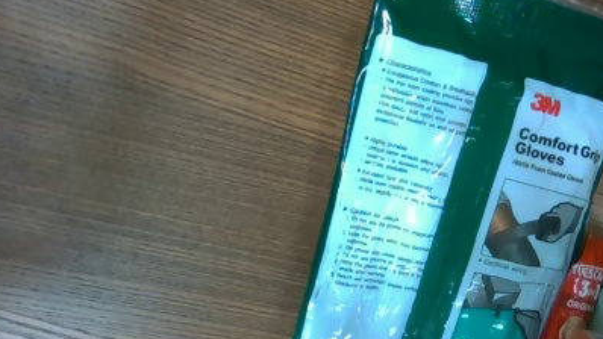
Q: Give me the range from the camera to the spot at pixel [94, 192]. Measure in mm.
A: 238
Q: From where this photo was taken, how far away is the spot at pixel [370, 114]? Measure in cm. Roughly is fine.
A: 22
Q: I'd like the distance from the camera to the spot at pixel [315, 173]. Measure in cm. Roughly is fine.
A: 24
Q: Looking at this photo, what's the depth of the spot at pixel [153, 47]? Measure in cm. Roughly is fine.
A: 23
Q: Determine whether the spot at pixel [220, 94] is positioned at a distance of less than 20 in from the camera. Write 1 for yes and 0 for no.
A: 1
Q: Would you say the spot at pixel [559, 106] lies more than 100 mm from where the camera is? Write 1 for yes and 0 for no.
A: 1
